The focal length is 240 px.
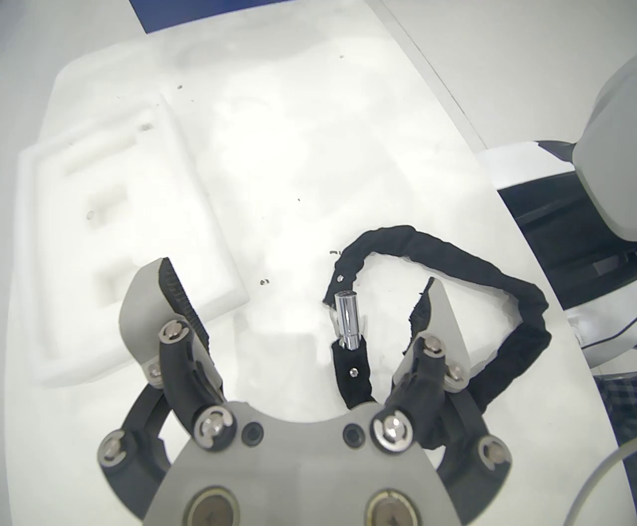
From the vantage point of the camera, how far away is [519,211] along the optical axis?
23.12 inches

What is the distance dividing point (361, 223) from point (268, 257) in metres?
0.109

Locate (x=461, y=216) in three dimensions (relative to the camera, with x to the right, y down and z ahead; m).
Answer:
(0.175, -0.056, 0.261)

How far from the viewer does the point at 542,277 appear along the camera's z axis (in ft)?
0.768

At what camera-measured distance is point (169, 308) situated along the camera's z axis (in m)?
0.090

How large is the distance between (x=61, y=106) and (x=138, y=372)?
46.2 cm

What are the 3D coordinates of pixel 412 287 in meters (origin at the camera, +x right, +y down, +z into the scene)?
(0.107, 0.020, 0.237)

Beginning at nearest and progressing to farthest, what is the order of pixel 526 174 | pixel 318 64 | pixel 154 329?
pixel 154 329 → pixel 318 64 → pixel 526 174

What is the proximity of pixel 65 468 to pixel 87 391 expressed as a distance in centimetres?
7.0

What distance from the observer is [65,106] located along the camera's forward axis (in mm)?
352

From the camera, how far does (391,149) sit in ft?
0.970

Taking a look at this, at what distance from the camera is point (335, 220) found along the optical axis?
0.871ft

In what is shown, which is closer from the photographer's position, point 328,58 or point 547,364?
point 547,364

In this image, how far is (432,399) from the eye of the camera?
2.70 inches

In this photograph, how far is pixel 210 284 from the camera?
20.7cm

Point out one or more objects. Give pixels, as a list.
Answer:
- chain lock [478, 271]

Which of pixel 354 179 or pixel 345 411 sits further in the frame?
pixel 354 179

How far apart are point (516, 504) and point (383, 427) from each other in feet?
0.822
